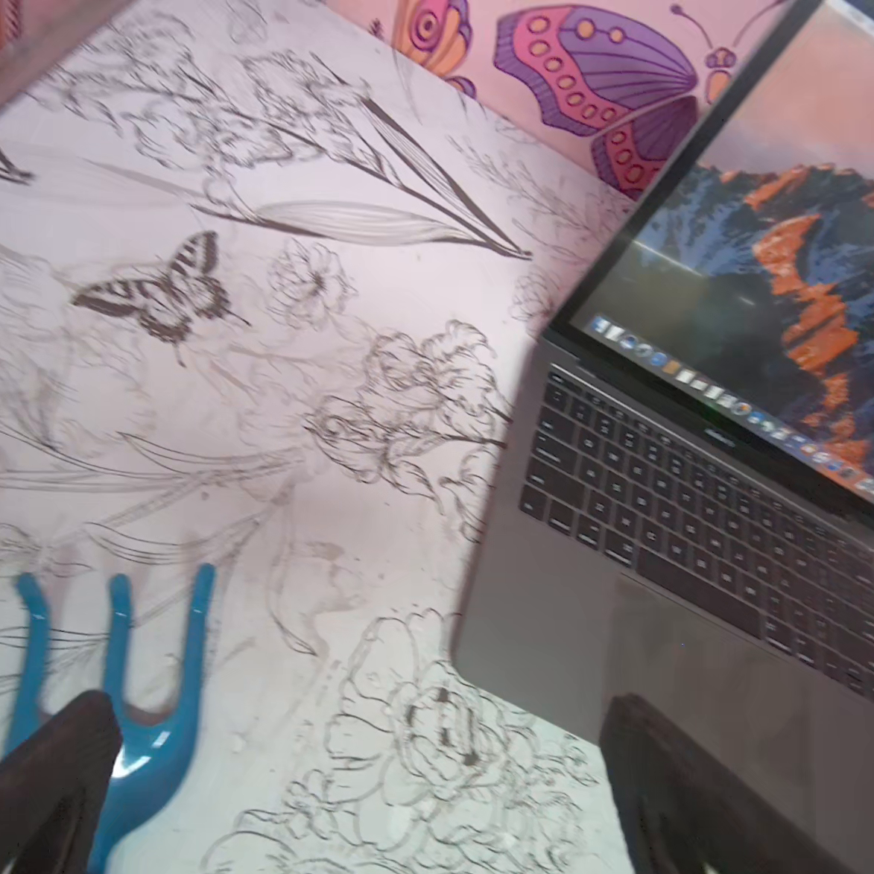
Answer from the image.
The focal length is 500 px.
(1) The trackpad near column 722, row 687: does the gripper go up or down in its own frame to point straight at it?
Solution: Down
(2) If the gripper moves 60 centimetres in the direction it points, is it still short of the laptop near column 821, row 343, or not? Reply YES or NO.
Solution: NO
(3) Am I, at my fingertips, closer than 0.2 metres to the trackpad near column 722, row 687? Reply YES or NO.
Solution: NO
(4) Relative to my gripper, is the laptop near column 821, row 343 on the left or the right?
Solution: Right
